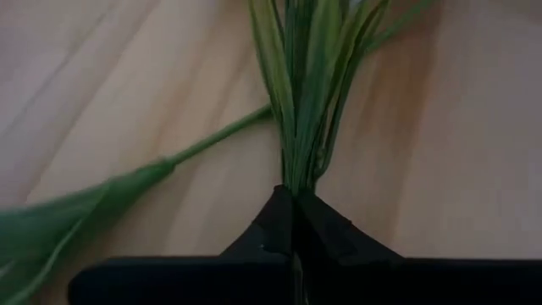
1. So which is further, the spot at (497,208) or the spot at (506,40)?
the spot at (506,40)
2. Tell me how far into the scene the spot at (138,158) sits, measured from the camera. No need to be exact.
0.12 m
3. In this image, is the spot at (508,115) over 0.062 m away from the camera? True or false?
true
4. What is the depth value of the spot at (355,119)? No need to be exact.
0.13 m
5. What's the depth of the spot at (103,236) in this frame? No need to be exact.
0.11 m
